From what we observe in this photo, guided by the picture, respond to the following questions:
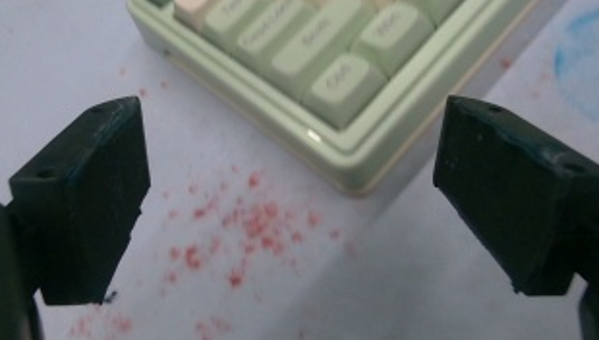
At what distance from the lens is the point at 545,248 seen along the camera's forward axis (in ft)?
0.268

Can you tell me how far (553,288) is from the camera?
8.6cm

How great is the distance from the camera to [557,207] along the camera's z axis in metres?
0.078

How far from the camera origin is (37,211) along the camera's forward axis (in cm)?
7.0

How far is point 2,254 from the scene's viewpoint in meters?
0.060

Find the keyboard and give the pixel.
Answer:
(325, 26)

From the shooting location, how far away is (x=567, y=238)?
0.081 metres

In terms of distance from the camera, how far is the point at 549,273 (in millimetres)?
84
